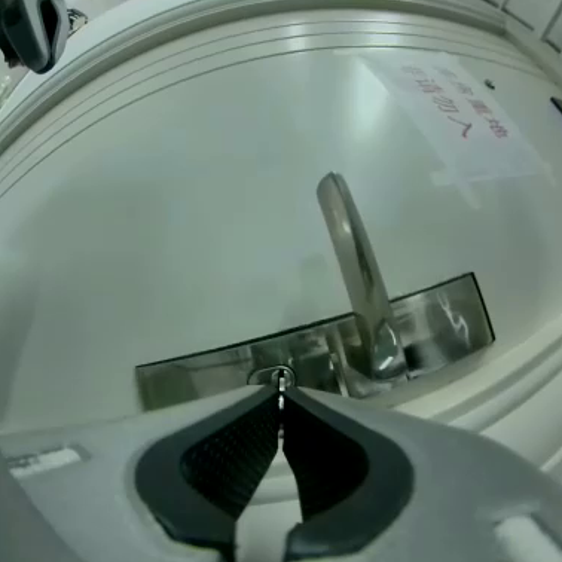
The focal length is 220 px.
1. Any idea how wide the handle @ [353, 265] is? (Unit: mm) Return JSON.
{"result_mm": 22}
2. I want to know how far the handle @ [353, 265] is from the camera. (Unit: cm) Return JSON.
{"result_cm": 13.0}
